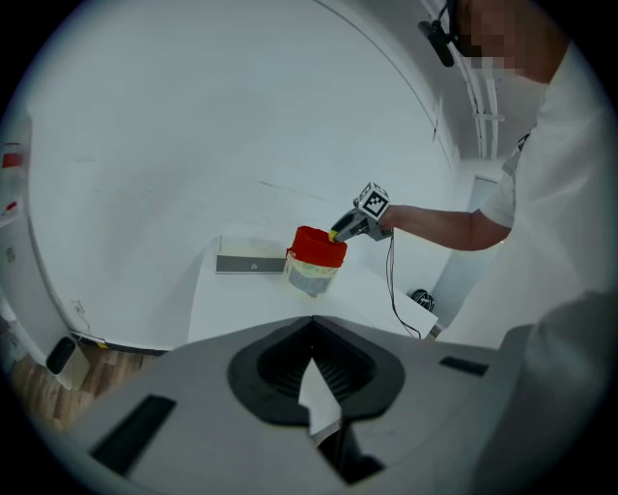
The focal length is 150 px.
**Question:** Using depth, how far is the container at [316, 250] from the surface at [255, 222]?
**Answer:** Around 0.289 m, point to point.

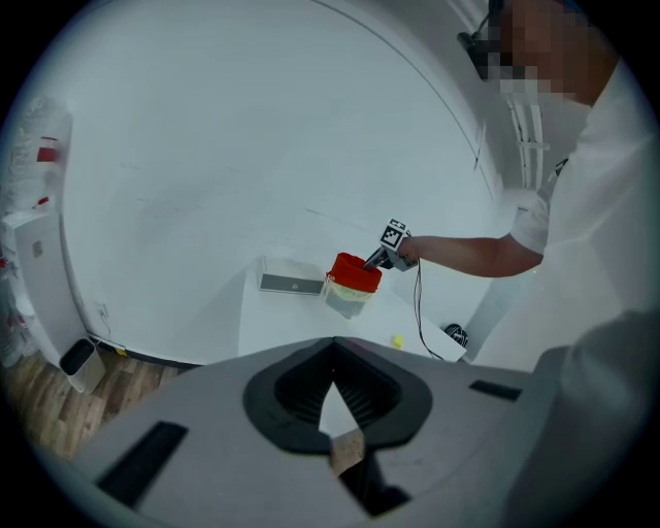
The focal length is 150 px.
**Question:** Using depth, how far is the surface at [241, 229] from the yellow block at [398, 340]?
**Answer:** Around 0.683 m, point to point.

